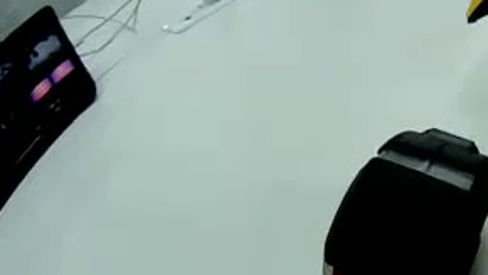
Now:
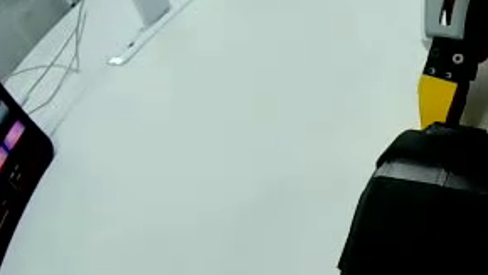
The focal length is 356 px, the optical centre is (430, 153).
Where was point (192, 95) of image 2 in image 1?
[239, 74]
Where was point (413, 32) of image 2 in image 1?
[448, 58]
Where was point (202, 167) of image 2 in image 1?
[236, 137]
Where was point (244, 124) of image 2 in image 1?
[282, 108]
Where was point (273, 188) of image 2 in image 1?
[295, 167]
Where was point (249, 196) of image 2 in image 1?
[273, 169]
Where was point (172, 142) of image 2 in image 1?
[213, 110]
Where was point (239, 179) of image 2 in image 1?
[267, 154]
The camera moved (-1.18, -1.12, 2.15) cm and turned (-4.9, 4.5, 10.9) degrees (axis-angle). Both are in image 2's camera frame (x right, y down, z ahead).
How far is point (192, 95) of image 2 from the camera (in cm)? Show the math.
Same point in image 1: (239, 74)
Lens distortion: too large to triangulate
Estimated depth ≈ 23.7 cm
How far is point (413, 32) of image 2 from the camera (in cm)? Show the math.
Same point in image 1: (448, 58)
Lens distortion: too large to triangulate
Estimated depth ≈ 27.3 cm
